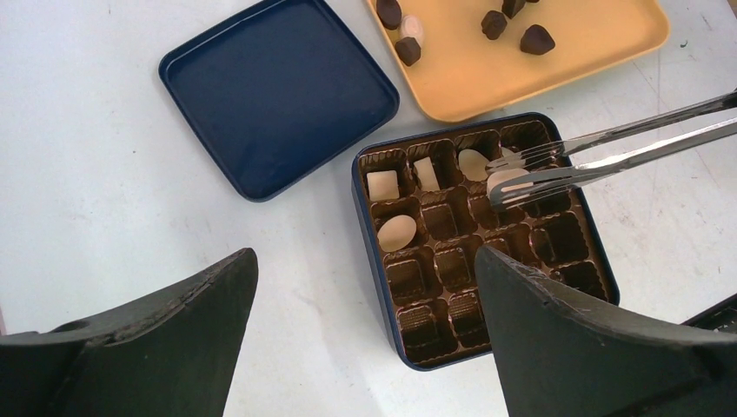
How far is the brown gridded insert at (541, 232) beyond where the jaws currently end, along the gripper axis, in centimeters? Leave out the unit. 13
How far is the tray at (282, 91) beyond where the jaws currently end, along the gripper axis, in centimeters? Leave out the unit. 25
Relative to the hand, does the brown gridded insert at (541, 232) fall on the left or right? right
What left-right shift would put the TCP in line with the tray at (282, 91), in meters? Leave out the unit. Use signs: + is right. -0.09
